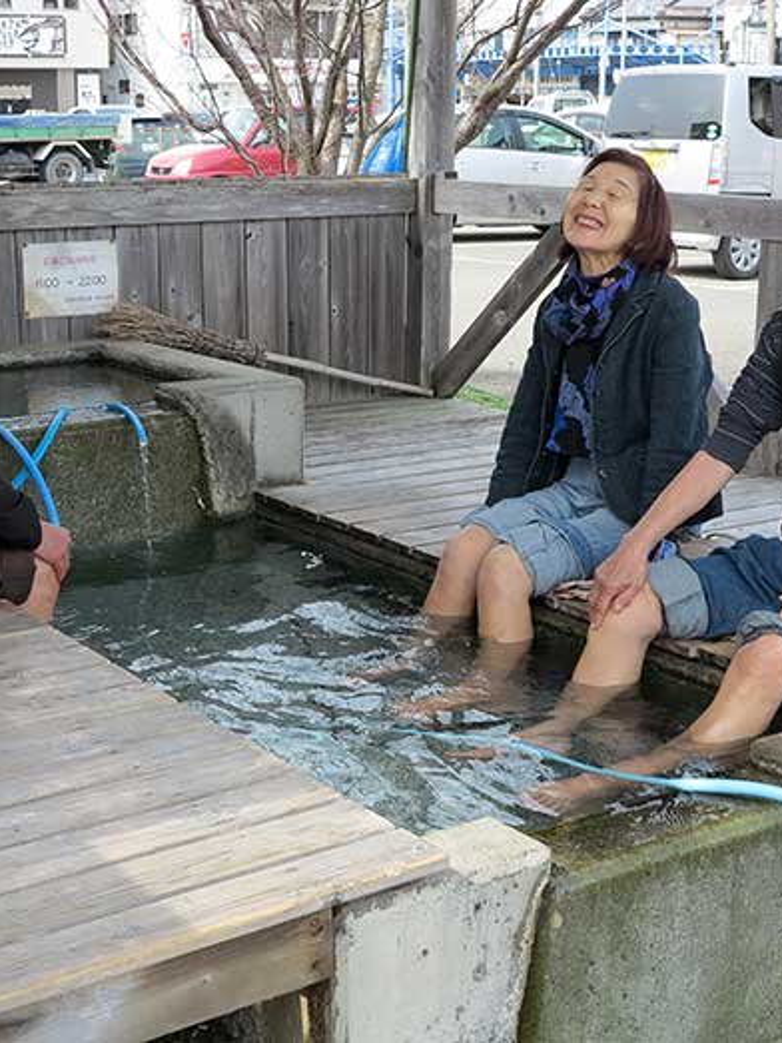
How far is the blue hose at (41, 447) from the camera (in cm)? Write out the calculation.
Opposite edges: (63, 407), (17, 487)
Actual size ≈ 30.2 cm
Size in pixels = √((63 − 17)² + (487 − 407)²) = 92 px
Focal length ≈ 1590 px
Distance = focal length × actual size / size in pixels = 1590 × 30.2 / 92 = 521.9 cm
